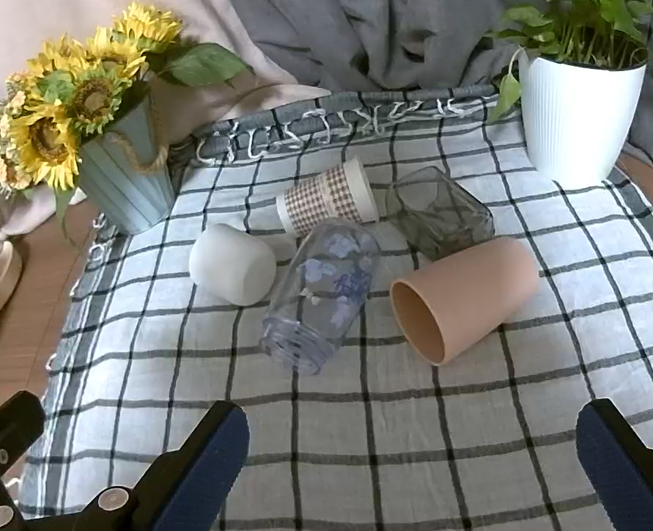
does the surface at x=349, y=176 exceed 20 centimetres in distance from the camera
Yes.

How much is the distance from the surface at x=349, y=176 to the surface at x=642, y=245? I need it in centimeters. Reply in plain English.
They're about 30.7 centimetres apart.

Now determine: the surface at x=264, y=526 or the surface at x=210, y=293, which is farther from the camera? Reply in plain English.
It would be the surface at x=210, y=293.

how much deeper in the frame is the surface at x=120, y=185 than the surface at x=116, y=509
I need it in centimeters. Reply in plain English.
44.6 centimetres more distance.

